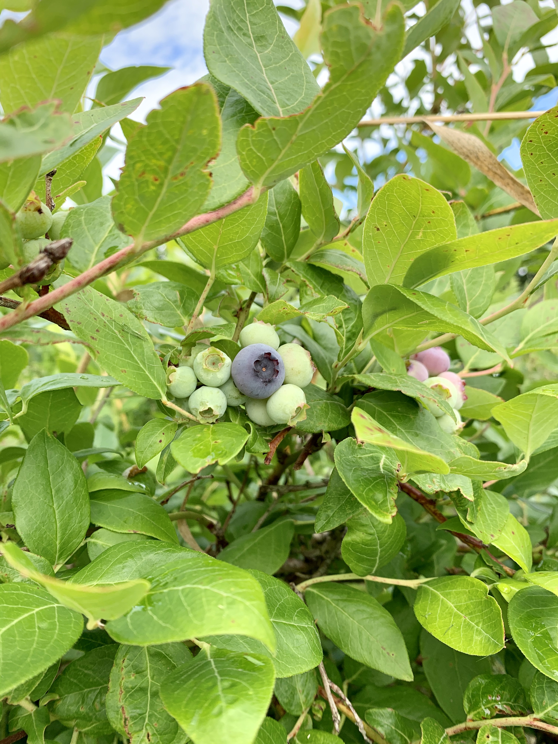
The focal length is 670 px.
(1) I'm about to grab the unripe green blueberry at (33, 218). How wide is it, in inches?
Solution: 0.3 inches
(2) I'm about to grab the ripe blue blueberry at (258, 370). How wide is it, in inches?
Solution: 0.6 inches
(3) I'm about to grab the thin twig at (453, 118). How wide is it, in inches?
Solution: 0.1 inches
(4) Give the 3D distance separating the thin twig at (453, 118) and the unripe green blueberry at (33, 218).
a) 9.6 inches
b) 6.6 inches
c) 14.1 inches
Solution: b
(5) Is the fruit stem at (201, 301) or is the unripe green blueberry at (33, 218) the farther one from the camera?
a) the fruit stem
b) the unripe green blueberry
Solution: a
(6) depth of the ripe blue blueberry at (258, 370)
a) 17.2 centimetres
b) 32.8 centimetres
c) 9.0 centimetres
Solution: a
